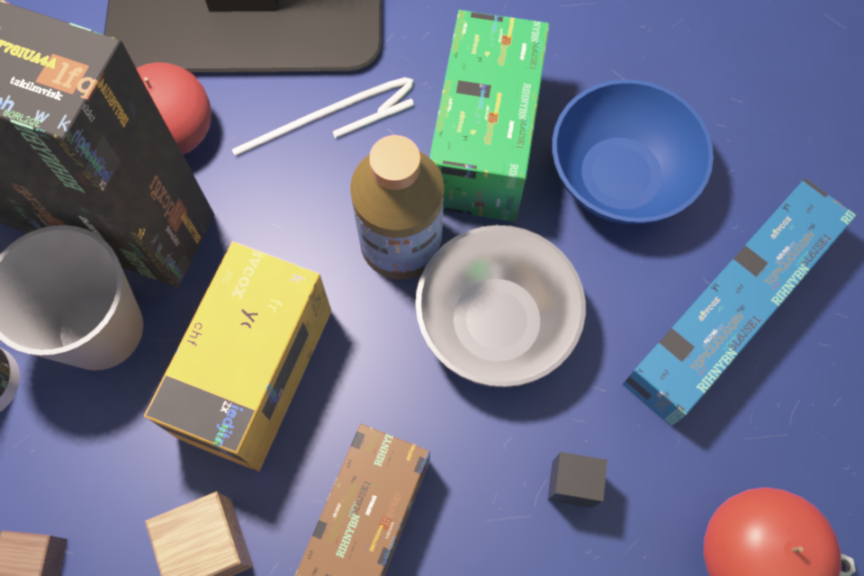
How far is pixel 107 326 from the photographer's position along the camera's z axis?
54.3cm

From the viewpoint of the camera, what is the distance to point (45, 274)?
23.21 inches

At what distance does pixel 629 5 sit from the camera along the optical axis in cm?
72.2

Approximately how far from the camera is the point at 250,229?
0.65m

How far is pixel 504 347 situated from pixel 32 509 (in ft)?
1.09

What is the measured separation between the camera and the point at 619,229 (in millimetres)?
654

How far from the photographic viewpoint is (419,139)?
2.227 ft

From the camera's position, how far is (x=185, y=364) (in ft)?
1.77

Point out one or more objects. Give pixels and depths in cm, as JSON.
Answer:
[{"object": "block", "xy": [577, 480], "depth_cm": 55.2}]

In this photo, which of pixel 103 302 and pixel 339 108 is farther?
pixel 339 108

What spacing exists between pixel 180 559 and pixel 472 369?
220 millimetres

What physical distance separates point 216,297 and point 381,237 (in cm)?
11.1

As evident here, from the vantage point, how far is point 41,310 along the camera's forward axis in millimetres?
599

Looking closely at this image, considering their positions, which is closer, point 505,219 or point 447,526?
point 447,526

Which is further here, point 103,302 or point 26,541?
point 103,302

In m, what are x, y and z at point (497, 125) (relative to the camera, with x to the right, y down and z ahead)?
(0.044, -0.110, 0.601)

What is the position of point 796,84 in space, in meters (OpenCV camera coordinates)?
(0.288, -0.161, 0.697)

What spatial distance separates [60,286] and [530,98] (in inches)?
13.69
